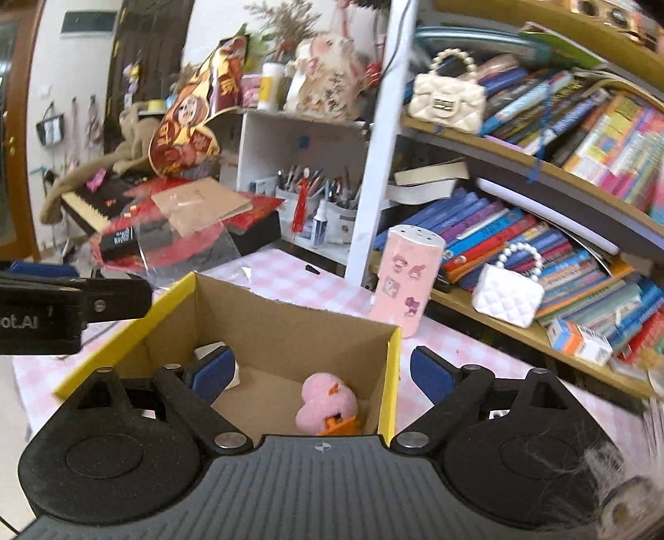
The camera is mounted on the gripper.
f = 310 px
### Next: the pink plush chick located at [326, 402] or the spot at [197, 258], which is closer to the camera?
pink plush chick located at [326, 402]

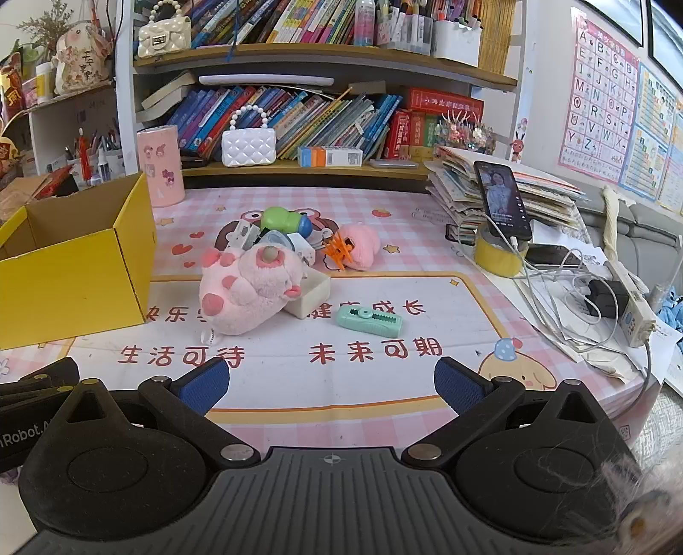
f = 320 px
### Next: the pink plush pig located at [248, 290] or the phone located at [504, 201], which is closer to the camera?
pink plush pig

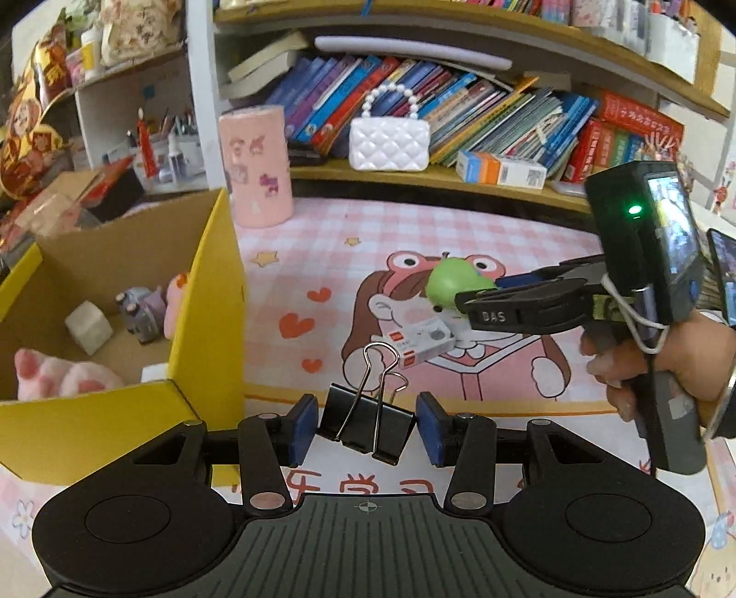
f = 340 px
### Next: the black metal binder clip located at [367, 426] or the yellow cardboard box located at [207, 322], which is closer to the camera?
black metal binder clip

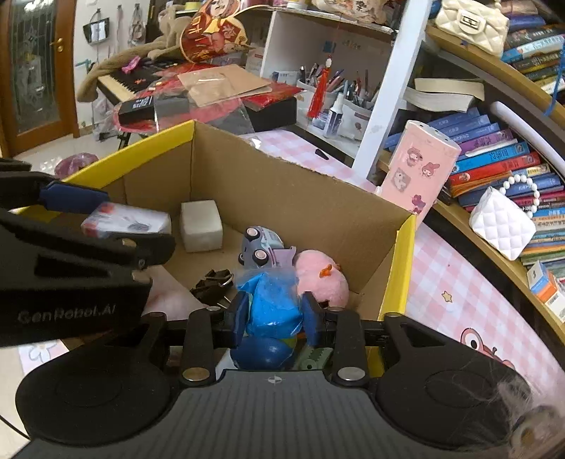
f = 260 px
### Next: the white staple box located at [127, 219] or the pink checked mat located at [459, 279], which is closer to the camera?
white staple box

